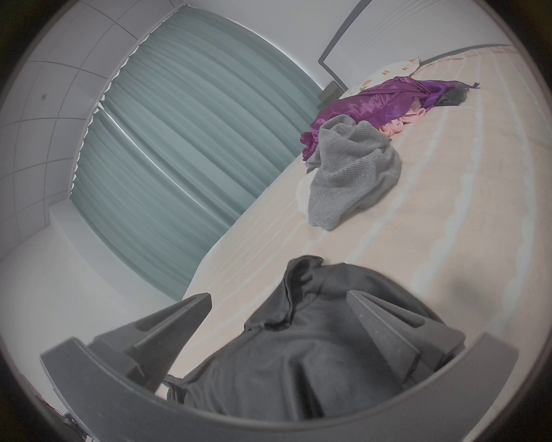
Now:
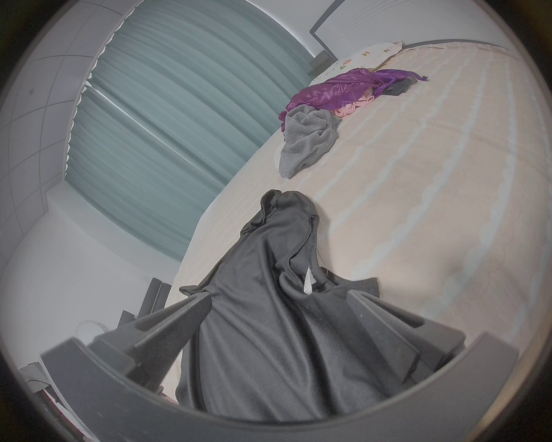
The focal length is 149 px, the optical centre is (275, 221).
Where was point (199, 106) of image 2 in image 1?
[207, 139]
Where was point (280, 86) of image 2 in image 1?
[290, 120]
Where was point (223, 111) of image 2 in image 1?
[232, 146]
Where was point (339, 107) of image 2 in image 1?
[384, 123]
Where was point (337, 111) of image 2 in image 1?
[382, 129]
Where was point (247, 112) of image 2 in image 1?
[257, 147]
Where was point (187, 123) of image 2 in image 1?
[194, 156]
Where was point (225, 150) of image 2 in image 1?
[232, 187]
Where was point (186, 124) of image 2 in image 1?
[192, 158]
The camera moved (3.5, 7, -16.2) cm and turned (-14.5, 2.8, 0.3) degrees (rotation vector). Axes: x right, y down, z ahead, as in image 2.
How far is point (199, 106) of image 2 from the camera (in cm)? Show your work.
Match in image 1: (207, 139)
Lens distortion: too large to triangulate
Depth by eye ≈ 110.7 cm
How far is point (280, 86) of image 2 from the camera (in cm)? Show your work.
Match in image 1: (290, 120)
Lens distortion: too large to triangulate
Depth by eye ≈ 113.1 cm
